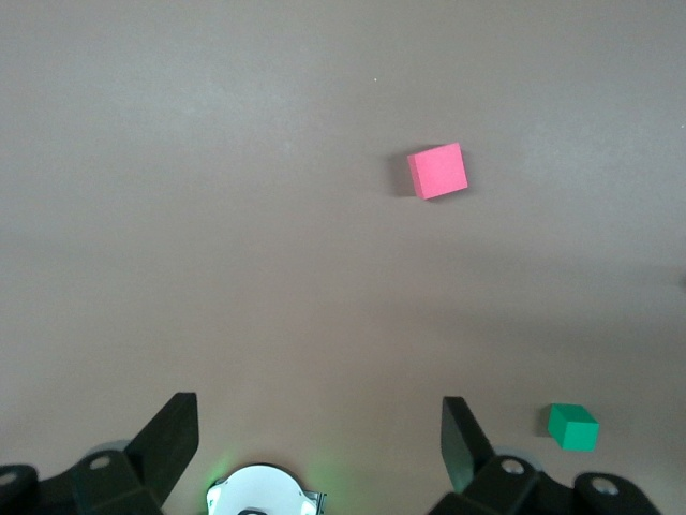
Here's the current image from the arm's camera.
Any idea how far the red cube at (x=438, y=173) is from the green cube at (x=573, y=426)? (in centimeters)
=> Around 43.8cm
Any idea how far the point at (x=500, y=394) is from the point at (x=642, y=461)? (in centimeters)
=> Around 28.1cm
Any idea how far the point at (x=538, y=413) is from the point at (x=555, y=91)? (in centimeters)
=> Around 49.7cm
